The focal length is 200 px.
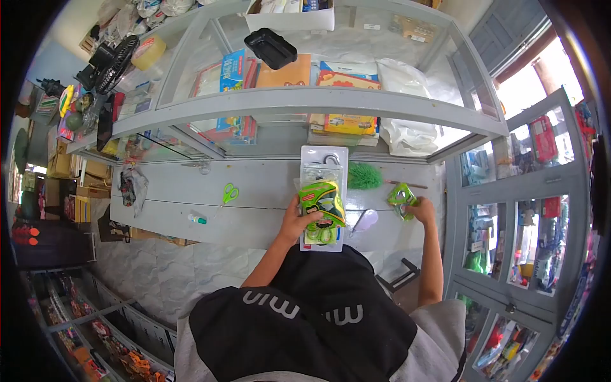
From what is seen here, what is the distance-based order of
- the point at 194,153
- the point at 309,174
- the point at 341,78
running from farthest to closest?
the point at 194,153 → the point at 341,78 → the point at 309,174

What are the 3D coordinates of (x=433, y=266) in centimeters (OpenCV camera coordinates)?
(29.8, 19.1, 36.6)

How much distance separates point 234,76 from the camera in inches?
20.29

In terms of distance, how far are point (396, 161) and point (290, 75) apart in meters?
0.46

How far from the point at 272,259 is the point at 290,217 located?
0.315ft

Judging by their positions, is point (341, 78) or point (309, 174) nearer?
point (309, 174)

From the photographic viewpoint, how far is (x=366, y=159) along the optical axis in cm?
61.2

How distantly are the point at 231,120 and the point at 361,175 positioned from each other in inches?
15.98

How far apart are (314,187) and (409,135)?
432mm

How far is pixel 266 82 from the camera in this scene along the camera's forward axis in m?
0.57

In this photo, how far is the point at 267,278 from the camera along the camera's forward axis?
1.233 feet

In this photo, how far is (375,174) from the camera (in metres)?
0.57

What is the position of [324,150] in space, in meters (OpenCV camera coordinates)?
(0.036, -0.077, 0.422)

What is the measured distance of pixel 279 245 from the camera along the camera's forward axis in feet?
1.28

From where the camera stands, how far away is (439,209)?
141.0 centimetres

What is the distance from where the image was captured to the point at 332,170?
16.38 inches

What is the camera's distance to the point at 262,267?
0.38 meters

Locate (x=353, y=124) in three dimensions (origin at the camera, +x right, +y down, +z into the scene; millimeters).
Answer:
(138, -183, 554)

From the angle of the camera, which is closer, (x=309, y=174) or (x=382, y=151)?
(x=309, y=174)

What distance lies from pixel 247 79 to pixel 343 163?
0.42 meters

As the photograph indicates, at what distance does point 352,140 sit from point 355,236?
84.8 cm

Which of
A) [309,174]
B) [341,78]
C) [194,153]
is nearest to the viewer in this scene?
[309,174]
